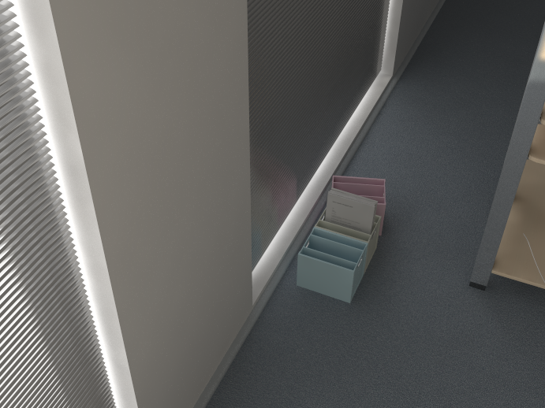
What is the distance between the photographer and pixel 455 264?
124 inches

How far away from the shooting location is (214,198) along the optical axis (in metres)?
2.19

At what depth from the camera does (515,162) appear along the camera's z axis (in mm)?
2583

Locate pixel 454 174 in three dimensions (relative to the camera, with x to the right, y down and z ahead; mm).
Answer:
(939, -152, 3632)

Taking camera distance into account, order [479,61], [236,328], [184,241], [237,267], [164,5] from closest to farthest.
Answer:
[164,5], [184,241], [237,267], [236,328], [479,61]

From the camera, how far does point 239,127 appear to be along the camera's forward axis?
2.22m

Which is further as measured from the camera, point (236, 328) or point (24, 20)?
point (236, 328)

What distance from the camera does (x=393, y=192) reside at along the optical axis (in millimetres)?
3519

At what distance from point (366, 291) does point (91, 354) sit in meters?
1.47

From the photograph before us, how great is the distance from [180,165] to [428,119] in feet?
7.96

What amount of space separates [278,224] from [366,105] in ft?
3.96

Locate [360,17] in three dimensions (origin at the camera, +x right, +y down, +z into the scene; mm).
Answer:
(436, -921, 3479)

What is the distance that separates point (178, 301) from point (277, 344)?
0.77 m

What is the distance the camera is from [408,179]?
11.8 ft

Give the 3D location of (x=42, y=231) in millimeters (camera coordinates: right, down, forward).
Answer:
(-502, 59, 1513)

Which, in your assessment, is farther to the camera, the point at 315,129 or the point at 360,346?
the point at 315,129

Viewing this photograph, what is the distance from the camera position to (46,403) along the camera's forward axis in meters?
1.72

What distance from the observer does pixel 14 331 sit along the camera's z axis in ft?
4.95

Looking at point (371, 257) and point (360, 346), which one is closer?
point (360, 346)

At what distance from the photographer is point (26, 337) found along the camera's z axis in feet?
5.09

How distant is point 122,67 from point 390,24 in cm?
285

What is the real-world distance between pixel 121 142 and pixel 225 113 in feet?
1.83

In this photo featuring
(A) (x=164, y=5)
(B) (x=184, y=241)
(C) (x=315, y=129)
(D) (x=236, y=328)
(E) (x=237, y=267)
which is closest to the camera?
(A) (x=164, y=5)
